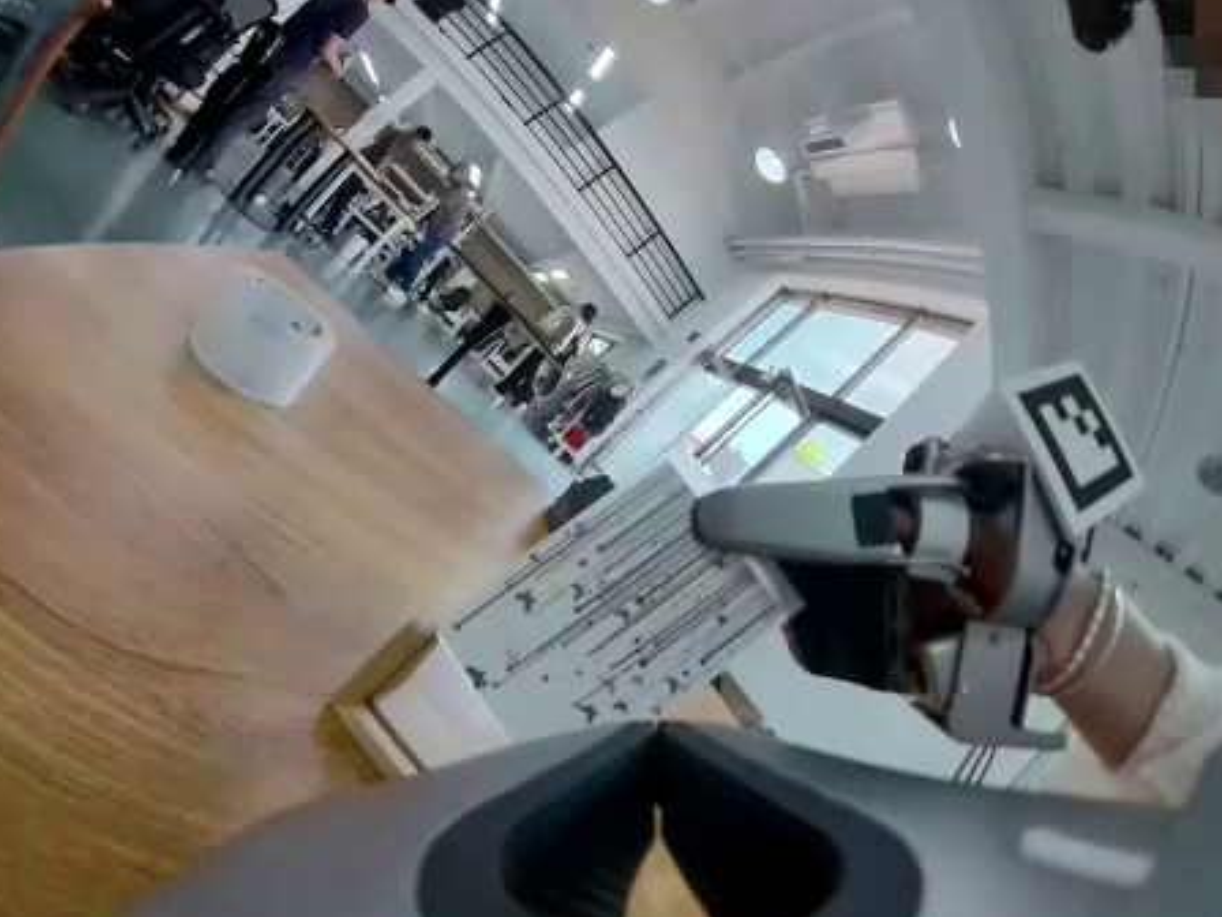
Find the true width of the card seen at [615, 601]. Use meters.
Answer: Around 0.114m across.
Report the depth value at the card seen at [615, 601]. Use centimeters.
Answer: That's 16.9cm.
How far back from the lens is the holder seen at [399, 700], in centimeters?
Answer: 15.2cm.
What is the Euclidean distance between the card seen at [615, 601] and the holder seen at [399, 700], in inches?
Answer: Roughly 4.0in in a straight line.
